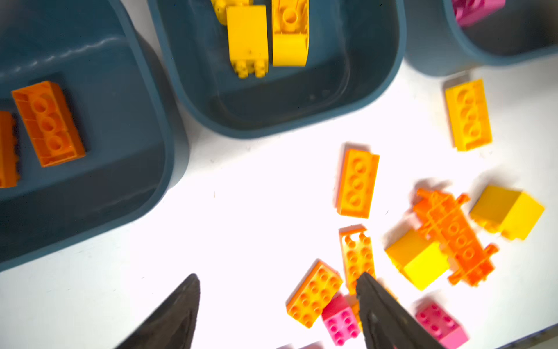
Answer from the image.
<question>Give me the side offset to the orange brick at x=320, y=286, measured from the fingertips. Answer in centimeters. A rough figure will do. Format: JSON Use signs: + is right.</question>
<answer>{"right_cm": 5}</answer>
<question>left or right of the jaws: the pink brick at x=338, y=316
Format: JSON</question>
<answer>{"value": "right"}</answer>
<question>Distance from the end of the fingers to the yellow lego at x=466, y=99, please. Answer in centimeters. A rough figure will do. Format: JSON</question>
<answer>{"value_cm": 26}</answer>
